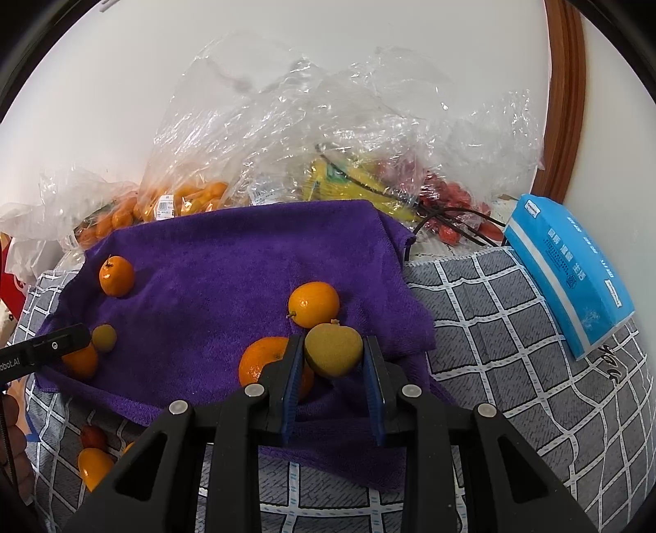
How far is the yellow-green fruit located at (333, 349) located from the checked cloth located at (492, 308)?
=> About 15.1 centimeters
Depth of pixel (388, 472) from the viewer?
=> About 9.4 centimeters
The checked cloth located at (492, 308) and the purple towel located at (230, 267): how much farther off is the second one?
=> About 4.5 centimeters
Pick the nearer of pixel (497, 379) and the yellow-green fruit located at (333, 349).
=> The yellow-green fruit located at (333, 349)
